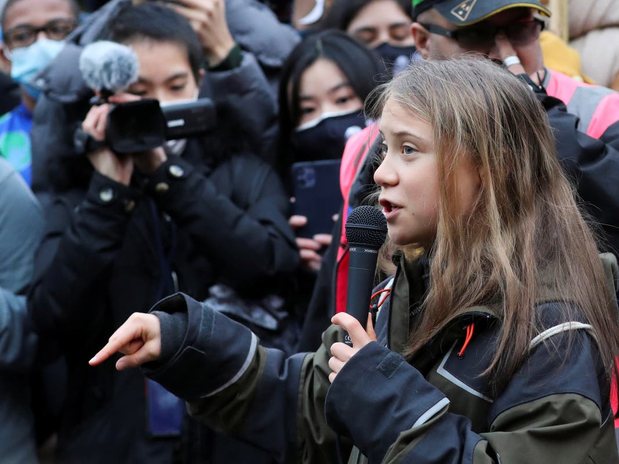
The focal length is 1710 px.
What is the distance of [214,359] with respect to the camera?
3.60m

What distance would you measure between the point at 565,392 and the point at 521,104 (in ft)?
2.36

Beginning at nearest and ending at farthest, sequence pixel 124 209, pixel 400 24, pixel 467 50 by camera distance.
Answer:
pixel 467 50
pixel 124 209
pixel 400 24

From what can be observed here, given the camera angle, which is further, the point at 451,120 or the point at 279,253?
the point at 279,253

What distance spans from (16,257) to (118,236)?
1.82ft

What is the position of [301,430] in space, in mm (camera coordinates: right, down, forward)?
(-18, 439, 3785)

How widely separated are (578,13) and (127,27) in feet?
5.80

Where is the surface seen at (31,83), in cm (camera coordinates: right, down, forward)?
(-123, -65, 754)

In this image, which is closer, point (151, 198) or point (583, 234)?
point (583, 234)

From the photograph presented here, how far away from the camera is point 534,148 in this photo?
3472 millimetres

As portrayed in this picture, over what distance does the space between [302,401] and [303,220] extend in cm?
241

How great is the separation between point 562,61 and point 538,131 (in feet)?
8.02

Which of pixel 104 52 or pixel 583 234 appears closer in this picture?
pixel 583 234

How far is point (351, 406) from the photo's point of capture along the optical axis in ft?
10.0

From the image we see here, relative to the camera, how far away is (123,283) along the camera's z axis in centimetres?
601

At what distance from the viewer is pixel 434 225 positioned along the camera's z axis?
339 cm

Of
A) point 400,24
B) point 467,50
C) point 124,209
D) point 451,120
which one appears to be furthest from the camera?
point 400,24

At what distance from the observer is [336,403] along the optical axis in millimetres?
3094

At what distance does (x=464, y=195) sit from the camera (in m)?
3.35

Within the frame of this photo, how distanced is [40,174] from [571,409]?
401 cm

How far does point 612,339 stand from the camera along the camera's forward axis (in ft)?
10.6

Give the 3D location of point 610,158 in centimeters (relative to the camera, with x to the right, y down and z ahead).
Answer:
(71, -18, 405)

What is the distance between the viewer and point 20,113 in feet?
26.9
